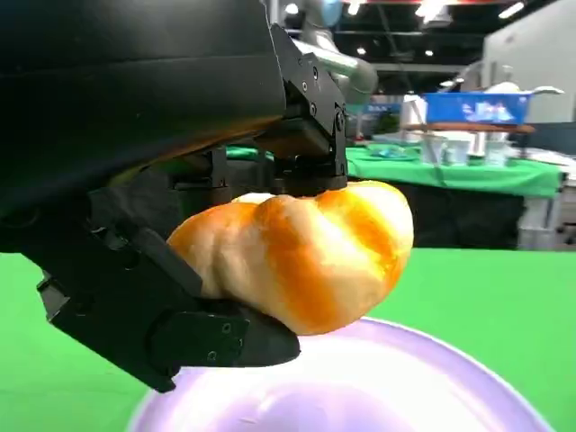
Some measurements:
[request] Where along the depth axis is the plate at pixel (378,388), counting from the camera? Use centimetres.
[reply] ~22 cm
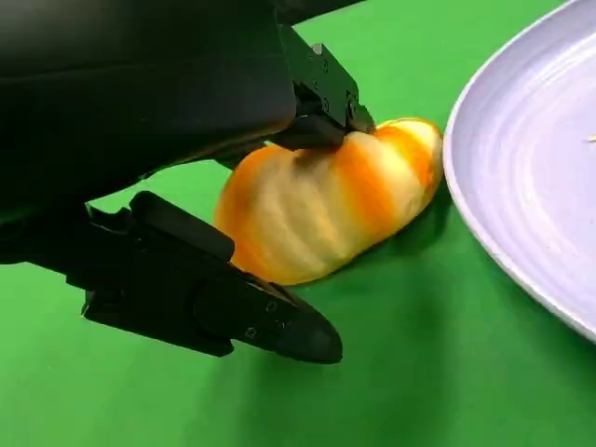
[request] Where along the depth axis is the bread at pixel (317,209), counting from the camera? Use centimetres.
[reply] ~14 cm
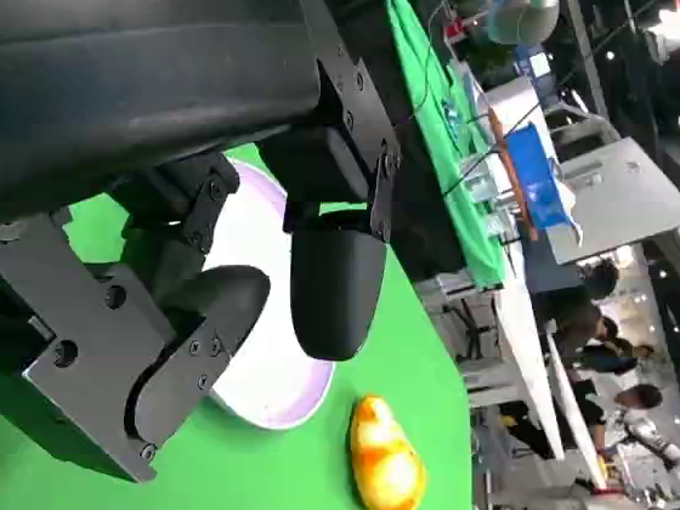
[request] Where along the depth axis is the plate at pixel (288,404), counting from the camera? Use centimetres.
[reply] ~35 cm
